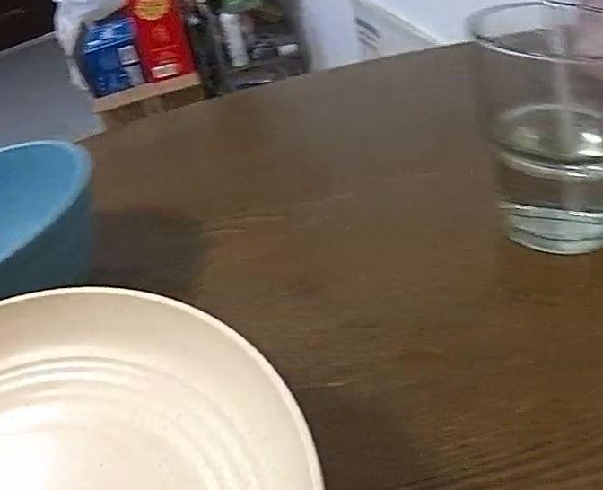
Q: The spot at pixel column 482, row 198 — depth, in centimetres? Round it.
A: 37 centimetres
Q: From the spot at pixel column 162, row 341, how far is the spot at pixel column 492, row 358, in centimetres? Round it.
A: 14 centimetres
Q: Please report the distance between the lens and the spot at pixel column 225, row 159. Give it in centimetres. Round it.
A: 46 centimetres
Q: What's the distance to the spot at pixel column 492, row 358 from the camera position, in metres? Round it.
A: 0.27 metres
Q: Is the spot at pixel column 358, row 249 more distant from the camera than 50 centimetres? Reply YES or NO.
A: NO
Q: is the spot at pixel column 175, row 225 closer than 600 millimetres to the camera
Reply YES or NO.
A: YES
